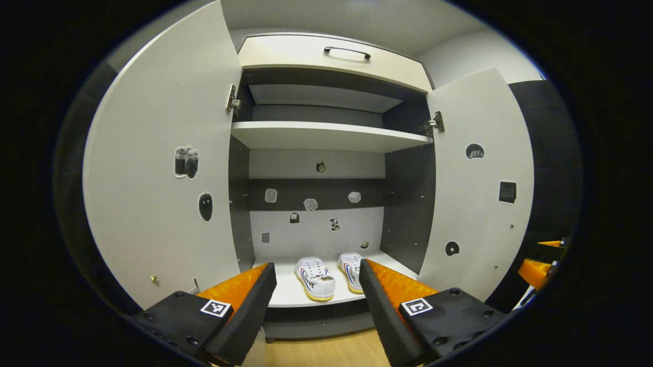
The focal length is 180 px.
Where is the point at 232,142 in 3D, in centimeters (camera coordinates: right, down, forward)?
(-21.5, -10.7, 35.3)

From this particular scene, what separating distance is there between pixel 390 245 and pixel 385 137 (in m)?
0.437

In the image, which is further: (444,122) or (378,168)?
(378,168)

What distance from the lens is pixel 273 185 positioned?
56.2 cm

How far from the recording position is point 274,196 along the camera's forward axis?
0.562m

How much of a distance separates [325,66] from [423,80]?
324mm

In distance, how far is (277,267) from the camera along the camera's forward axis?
503 mm

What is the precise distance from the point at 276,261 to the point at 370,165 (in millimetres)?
524

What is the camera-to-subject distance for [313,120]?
0.582 metres

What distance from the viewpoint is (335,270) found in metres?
0.505

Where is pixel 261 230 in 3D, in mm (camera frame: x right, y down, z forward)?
(-221, 183, 553)

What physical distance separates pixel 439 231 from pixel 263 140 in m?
0.542

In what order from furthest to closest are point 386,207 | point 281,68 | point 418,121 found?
point 386,207 → point 418,121 → point 281,68

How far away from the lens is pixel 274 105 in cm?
54.2

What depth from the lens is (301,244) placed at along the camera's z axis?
0.586 meters

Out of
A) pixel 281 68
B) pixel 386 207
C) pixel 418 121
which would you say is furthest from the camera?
pixel 386 207

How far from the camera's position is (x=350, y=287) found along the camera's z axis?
39.5 centimetres

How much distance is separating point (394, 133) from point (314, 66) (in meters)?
0.270

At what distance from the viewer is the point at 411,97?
1.476ft

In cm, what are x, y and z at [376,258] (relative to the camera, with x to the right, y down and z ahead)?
(19.0, 31.3, 58.0)

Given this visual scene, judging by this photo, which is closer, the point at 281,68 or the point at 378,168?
the point at 281,68

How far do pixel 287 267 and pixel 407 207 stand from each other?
451mm

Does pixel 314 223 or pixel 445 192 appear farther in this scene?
pixel 314 223
